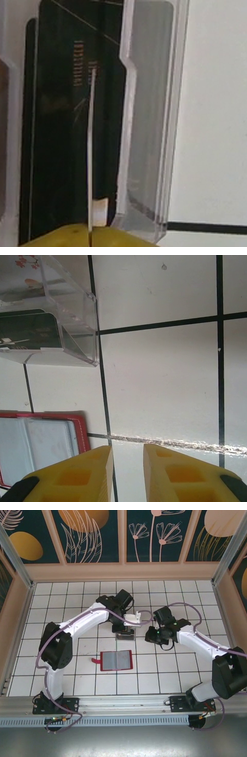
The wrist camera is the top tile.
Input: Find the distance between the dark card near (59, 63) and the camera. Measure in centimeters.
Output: It's 14.7 cm away.
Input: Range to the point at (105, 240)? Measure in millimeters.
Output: Around 86 mm.
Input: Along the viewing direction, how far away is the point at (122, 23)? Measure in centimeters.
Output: Somewhere near 14.4 cm.
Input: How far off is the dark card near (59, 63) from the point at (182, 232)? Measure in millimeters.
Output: roughly 93 mm
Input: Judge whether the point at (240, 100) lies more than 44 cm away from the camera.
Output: Nope
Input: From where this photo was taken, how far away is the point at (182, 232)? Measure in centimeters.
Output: Looks like 20.1 cm.
